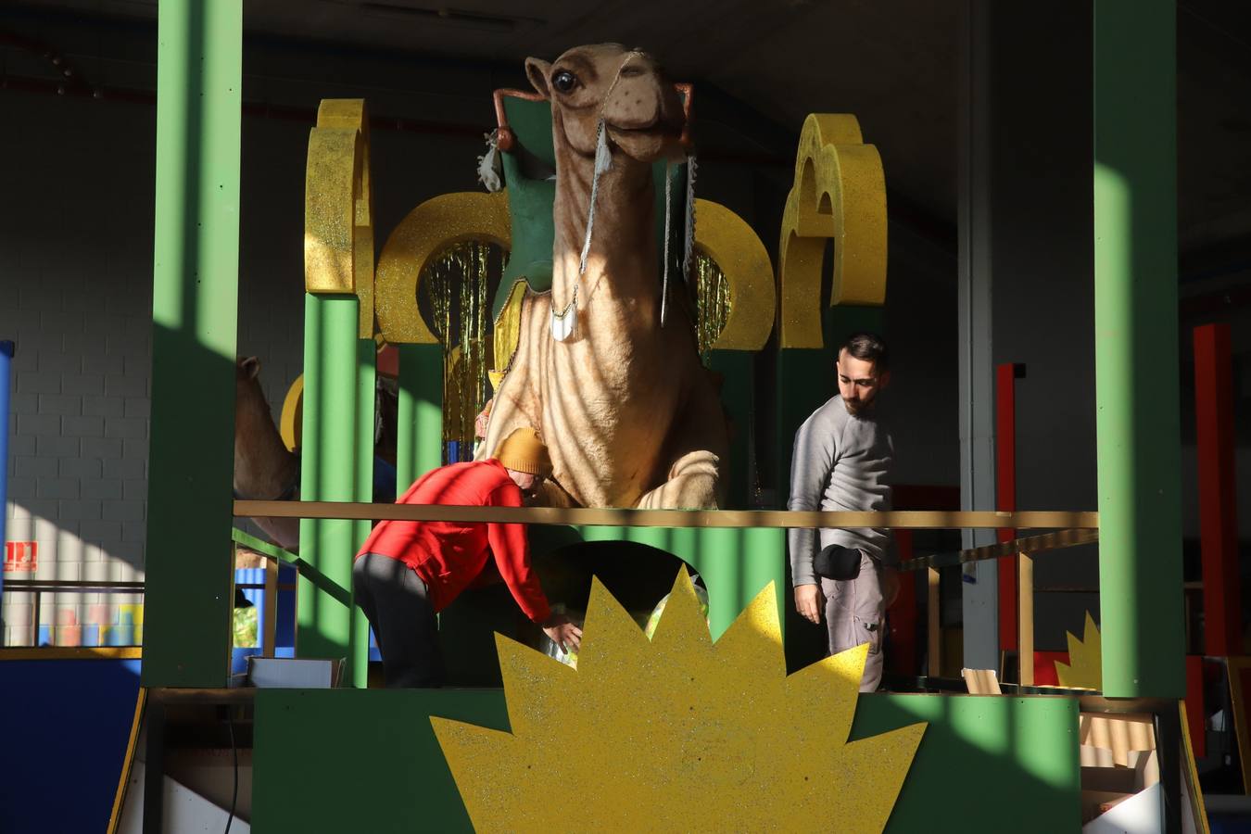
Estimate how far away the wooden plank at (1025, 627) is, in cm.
381.1
